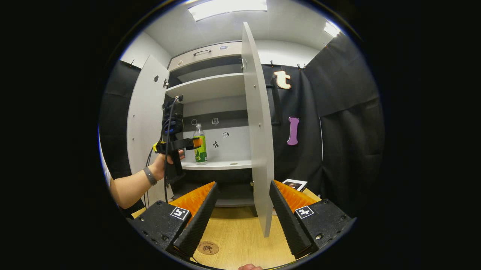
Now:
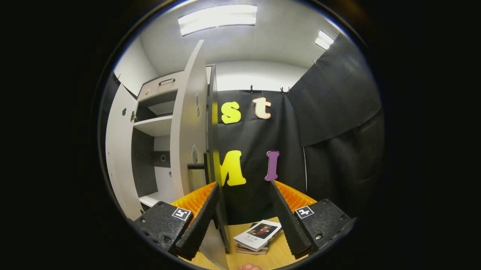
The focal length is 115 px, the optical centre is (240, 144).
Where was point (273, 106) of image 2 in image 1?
[292, 79]
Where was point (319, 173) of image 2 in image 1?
[333, 141]
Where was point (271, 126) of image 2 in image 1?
[292, 95]
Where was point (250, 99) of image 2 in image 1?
[271, 72]
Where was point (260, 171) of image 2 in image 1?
[283, 134]
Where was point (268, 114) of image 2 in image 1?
[288, 85]
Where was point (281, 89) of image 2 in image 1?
[298, 65]
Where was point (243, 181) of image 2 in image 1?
hidden
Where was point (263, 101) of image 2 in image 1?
[283, 74]
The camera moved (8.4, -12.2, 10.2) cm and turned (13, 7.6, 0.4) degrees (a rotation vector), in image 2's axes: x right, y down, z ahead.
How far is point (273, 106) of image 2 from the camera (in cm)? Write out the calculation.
Same point in image 1: (292, 79)
Lens distortion: too large to triangulate
Depth ~ 92.9 cm
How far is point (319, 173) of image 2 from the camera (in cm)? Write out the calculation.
Same point in image 1: (333, 141)
Lens distortion: too large to triangulate
Depth ~ 71.8 cm
